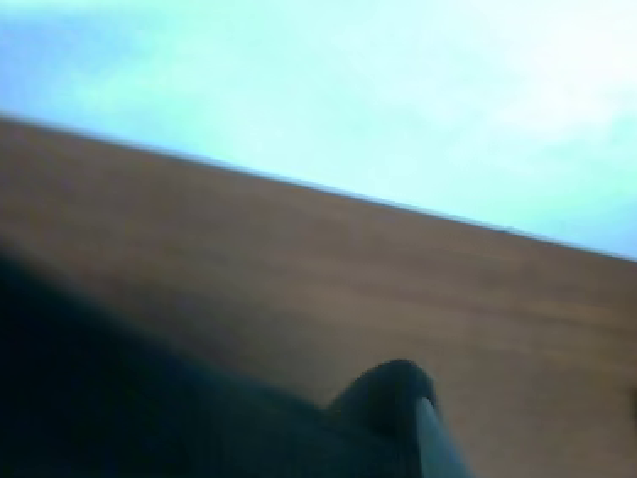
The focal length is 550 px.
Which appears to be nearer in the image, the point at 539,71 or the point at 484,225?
the point at 539,71

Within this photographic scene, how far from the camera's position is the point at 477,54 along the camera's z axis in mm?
424

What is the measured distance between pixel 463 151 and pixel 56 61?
38.2cm

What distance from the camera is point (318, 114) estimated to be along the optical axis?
51.1cm

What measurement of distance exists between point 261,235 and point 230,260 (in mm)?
41

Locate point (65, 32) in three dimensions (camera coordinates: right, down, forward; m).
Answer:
(-0.214, -0.177, 0.494)

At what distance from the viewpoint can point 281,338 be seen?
19.62 inches

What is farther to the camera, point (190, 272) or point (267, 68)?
point (190, 272)

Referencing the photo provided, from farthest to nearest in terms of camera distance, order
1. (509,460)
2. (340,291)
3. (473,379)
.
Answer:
1. (340,291)
2. (473,379)
3. (509,460)

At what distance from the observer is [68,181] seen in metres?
0.56

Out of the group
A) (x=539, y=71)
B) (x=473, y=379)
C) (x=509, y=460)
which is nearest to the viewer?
(x=539, y=71)

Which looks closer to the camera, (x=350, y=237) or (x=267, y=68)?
(x=267, y=68)

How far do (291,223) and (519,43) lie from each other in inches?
11.01

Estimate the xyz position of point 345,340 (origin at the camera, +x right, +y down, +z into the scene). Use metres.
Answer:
(0.026, 0.093, 0.506)

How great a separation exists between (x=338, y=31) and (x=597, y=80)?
215mm

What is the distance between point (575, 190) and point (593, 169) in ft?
0.11

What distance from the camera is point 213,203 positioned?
1.870 ft

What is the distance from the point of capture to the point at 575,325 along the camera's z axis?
54.3 cm

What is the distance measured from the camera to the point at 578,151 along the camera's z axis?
484mm

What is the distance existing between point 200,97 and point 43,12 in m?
0.14

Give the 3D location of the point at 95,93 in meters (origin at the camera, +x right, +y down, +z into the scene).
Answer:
(-0.209, -0.138, 0.546)

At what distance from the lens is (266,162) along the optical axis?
58.1cm

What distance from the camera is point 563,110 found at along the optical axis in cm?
45.0
